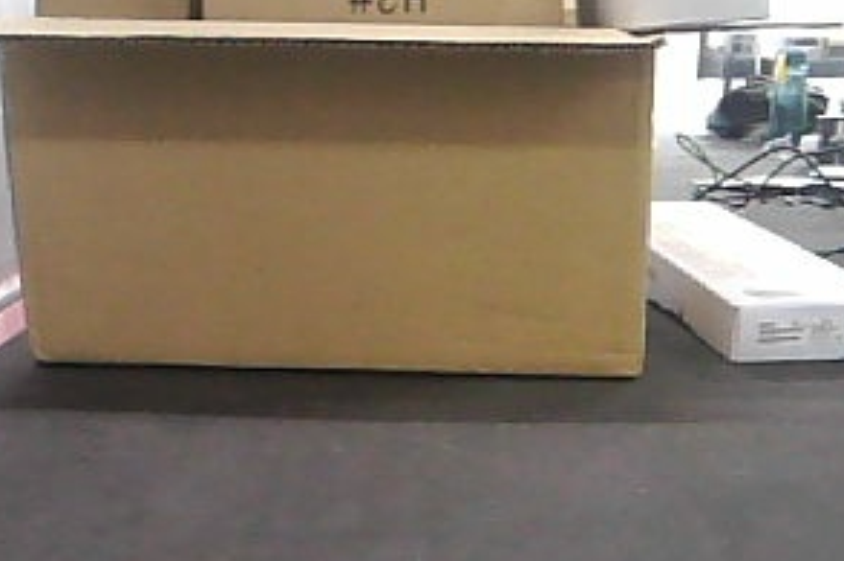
camera depth of the cardboard box located at (246, 191): 98.3 centimetres
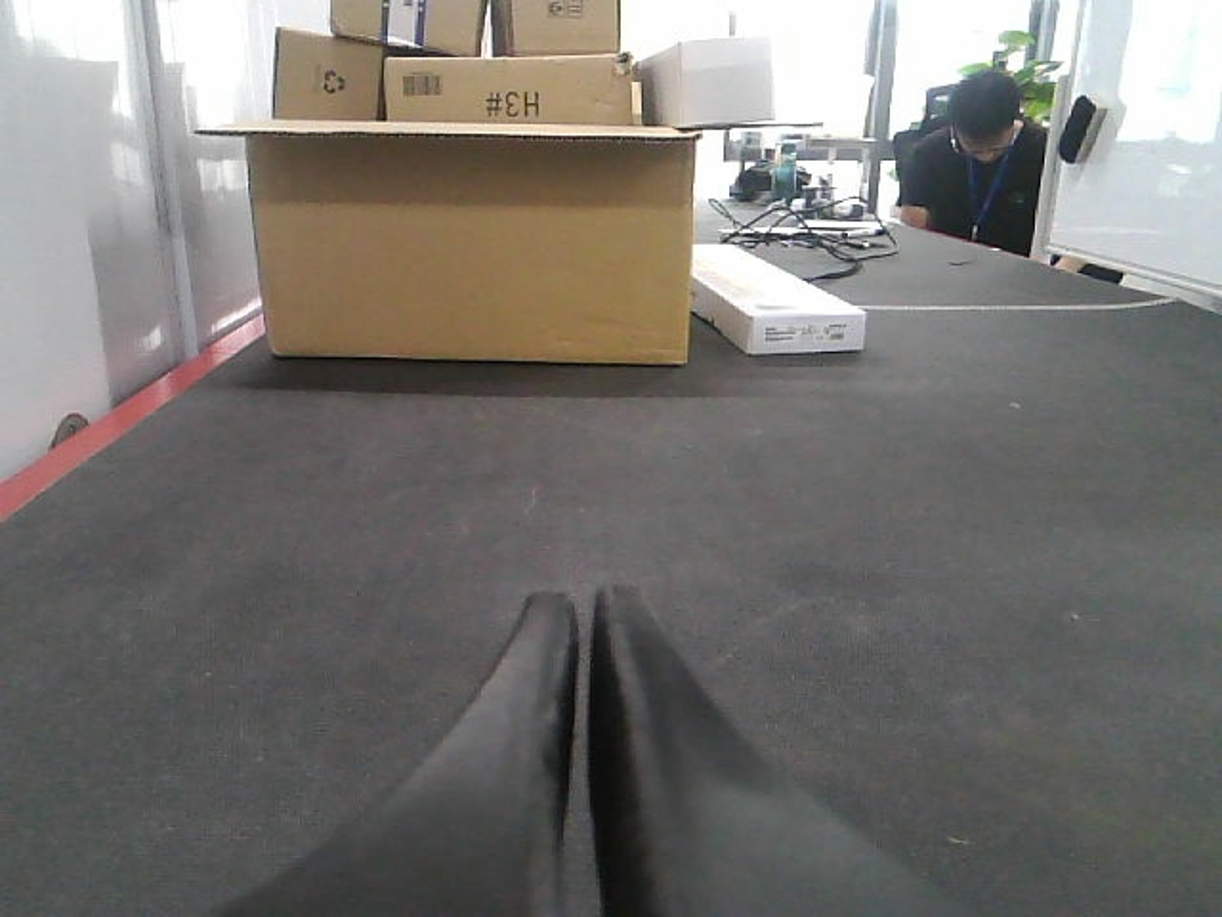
camera depth of the white box located at (715, 81): 84.7 centimetres
